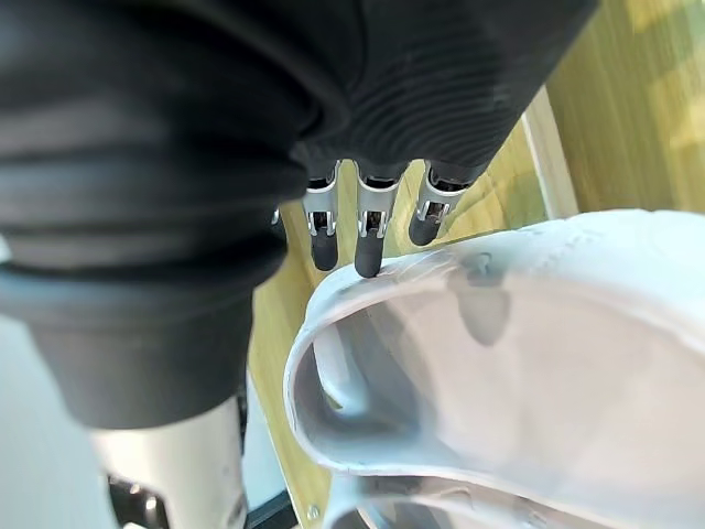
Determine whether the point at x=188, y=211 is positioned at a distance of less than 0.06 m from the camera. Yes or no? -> Yes.
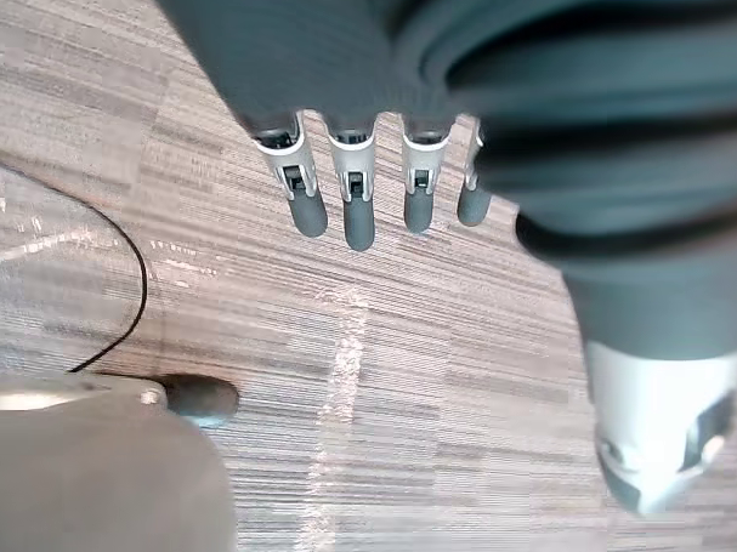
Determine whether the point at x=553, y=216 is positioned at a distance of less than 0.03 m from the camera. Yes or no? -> No.
